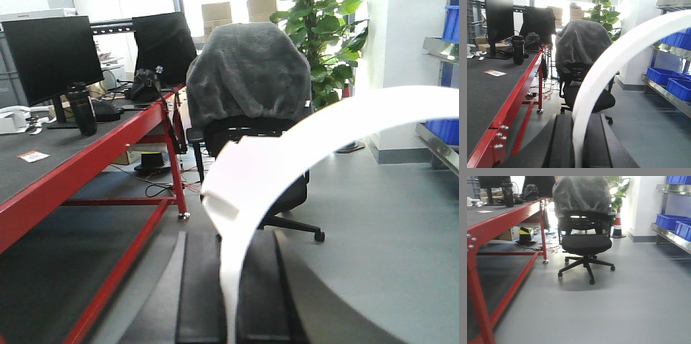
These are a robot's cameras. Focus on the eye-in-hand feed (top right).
1. Tell me how far into the scene the monitor at (499, 20) sits, measured from the camera.
approx. 4.2 feet
2. How far is the white curved PVC pipe at (607, 67) from me, looking through this camera?
approx. 0.3 feet
3. Could you tell me whether the dark bottle at (518, 49) would fit into a gap 0.1 feet wide? Reply YES or NO.
NO
4. How big is the dark bottle at (518, 49) along its longest side?
approx. 0.7 feet
